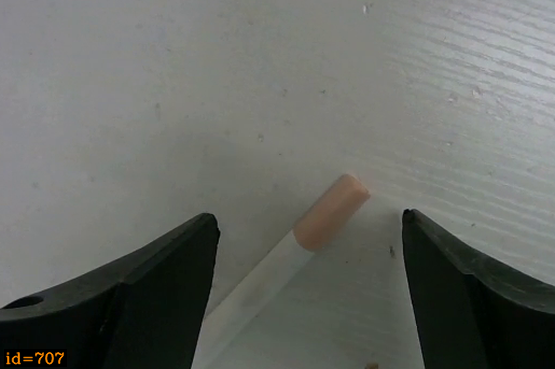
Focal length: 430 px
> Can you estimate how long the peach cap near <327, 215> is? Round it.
3 cm
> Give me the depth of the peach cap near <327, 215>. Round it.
16 cm
